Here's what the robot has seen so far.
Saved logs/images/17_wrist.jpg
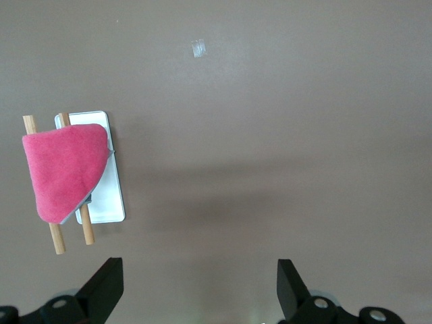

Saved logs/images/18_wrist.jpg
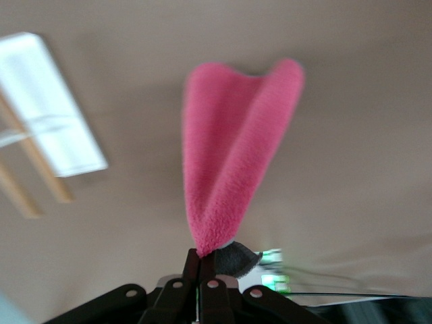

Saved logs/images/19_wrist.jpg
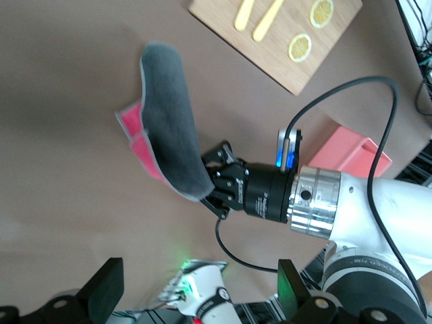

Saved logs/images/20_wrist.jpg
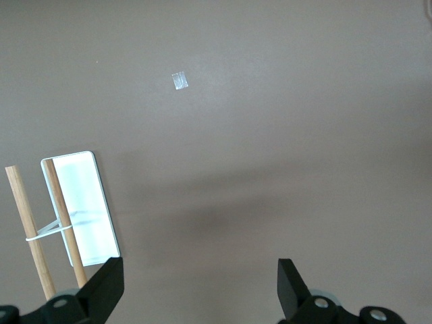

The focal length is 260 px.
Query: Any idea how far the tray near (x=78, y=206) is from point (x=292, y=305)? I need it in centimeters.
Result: 53.2 cm
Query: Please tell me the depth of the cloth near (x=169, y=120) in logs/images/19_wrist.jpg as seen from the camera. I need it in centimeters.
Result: 43.8 cm
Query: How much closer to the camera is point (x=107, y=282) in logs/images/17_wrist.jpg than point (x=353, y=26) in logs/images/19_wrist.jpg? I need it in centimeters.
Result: 49.0 cm
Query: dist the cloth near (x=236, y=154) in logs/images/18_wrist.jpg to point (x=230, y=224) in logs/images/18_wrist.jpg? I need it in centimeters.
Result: 6.2 cm
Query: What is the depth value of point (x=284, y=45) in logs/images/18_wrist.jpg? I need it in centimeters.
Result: 39.6 cm
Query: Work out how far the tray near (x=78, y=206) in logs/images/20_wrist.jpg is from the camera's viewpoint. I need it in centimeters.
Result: 54.1 cm
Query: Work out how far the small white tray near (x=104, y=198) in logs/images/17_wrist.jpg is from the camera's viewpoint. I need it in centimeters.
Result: 56.9 cm
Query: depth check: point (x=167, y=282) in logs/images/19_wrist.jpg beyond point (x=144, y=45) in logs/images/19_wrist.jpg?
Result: yes
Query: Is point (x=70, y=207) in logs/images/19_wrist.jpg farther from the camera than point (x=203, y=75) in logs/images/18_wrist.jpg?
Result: yes
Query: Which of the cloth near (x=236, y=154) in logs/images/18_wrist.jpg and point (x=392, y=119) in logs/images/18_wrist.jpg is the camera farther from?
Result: point (x=392, y=119) in logs/images/18_wrist.jpg
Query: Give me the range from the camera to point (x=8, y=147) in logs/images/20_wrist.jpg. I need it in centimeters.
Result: 52.5 cm
